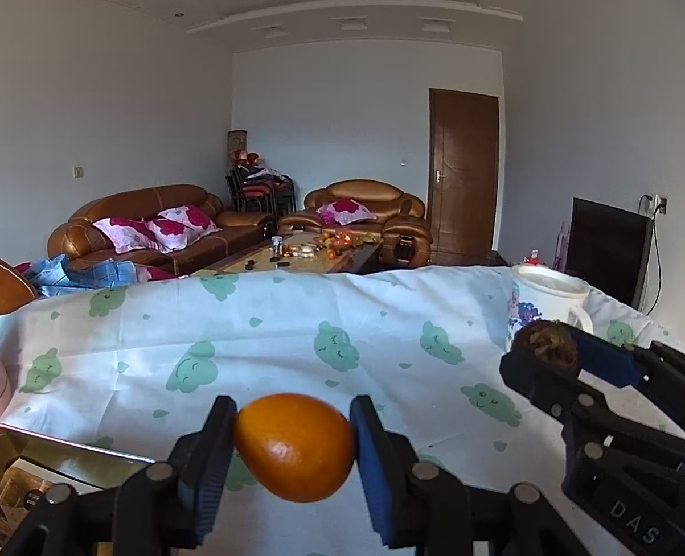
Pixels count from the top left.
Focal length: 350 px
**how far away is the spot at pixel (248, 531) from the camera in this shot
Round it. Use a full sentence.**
From the lens, the spot at pixel (248, 531) is about 15 cm away.

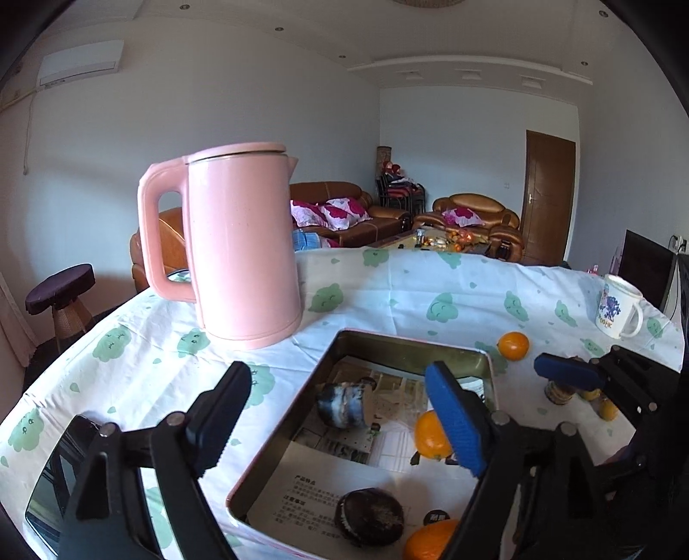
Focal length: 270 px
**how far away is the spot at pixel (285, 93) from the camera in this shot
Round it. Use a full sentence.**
From the lens, the spot at pixel (285, 93) is about 241 cm away.

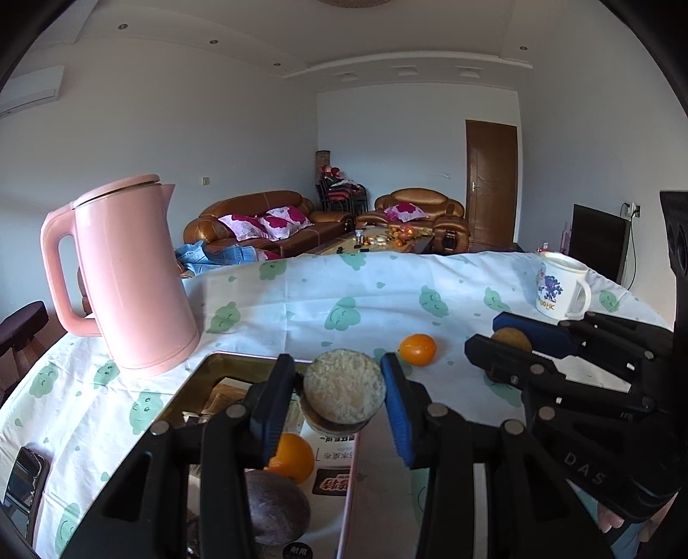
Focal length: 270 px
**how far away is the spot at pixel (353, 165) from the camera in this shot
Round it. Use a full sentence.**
From the lens, the spot at pixel (353, 165) is about 418 cm away.

